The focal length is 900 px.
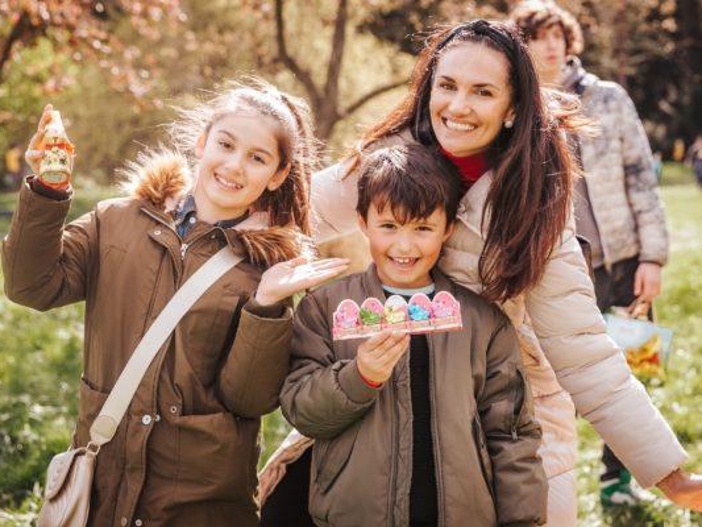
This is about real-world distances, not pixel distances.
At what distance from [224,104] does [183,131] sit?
23 cm

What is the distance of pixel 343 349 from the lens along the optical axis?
2307mm

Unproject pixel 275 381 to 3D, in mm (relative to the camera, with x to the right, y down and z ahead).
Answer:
(-194, 304, 2340)

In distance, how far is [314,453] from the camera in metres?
2.33

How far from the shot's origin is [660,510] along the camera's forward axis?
147 inches

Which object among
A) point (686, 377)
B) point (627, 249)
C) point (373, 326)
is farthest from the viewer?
point (686, 377)

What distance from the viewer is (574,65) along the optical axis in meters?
3.87

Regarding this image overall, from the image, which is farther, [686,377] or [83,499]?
[686,377]

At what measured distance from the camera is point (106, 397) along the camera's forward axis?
2.41m

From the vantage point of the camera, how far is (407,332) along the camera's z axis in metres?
2.09

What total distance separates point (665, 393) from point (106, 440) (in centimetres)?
381

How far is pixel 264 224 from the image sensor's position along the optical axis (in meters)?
2.63

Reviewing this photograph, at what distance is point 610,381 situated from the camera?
95.1 inches

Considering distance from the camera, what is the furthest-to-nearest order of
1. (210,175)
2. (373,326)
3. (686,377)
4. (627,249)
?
(686,377), (627,249), (210,175), (373,326)

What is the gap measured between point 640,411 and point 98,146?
1767 cm

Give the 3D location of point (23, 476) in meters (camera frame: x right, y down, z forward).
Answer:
(-1.36, 0.89, 3.79)

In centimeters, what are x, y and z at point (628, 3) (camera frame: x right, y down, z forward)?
(461, -431, 1491)

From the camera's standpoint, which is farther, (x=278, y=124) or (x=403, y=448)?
(x=278, y=124)

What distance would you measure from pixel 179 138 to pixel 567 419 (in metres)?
1.44

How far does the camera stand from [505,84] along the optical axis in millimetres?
2484

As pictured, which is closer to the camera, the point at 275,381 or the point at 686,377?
the point at 275,381

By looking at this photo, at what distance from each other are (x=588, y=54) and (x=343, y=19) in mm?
10047

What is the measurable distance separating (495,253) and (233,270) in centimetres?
71
